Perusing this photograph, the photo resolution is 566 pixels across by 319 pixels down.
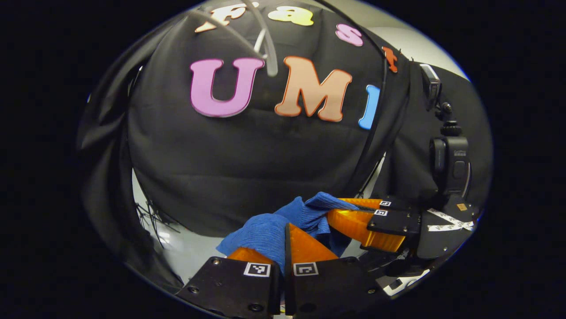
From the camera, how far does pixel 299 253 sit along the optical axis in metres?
0.086

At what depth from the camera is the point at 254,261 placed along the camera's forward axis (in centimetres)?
7.4

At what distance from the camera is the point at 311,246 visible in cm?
9.7
